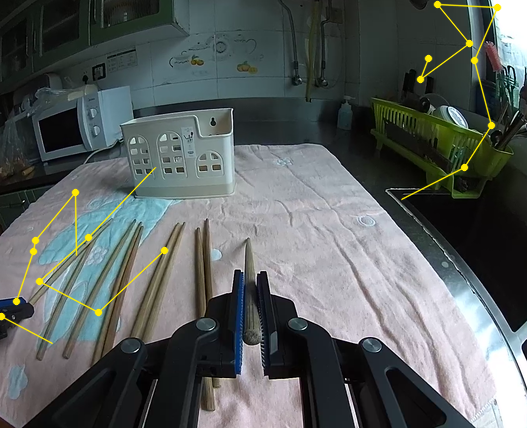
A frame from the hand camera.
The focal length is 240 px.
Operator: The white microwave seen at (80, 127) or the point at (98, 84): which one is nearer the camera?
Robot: The white microwave seen at (80, 127).
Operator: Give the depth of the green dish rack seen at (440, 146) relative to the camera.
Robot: 45.5cm.
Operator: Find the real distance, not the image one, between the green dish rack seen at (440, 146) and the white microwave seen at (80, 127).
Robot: 119.2cm.
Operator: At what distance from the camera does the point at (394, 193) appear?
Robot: 47.6cm.
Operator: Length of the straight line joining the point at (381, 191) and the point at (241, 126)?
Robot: 73.5cm.
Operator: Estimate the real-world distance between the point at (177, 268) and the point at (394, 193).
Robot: 45.7cm.
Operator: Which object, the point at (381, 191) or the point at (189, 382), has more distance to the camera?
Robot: The point at (381, 191).
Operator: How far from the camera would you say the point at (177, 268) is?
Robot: 26.4cm.
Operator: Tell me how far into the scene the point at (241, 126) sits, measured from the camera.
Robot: 102.6cm.
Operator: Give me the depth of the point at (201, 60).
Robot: 97.4cm.
